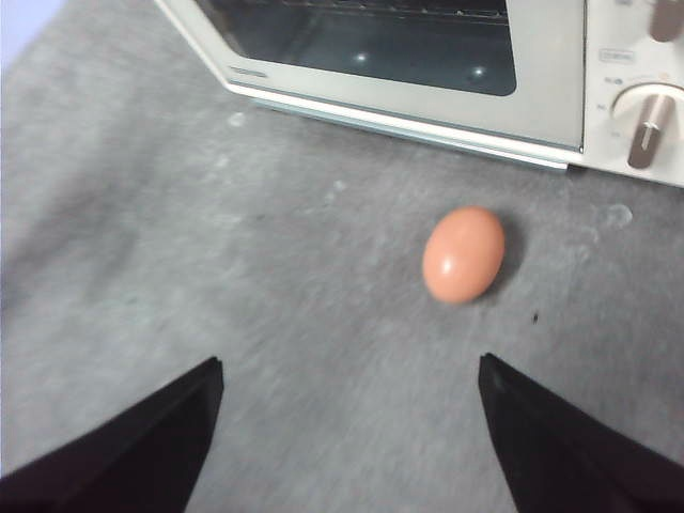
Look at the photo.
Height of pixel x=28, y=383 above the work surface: 0.0 inches.
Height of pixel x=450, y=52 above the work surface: 0.9 inches.
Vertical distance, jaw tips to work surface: 6.3 inches.
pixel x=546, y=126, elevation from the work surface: 2.0 inches.
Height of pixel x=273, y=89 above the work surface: 1.4 inches.
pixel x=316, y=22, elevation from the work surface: 0.8 inches.
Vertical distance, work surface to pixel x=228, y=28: 3.2 inches.
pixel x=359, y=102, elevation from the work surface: 1.6 inches.
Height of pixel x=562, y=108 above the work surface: 2.7 inches.
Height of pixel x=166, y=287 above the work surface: 0.0 inches.
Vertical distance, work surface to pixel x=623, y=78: 3.8 inches.
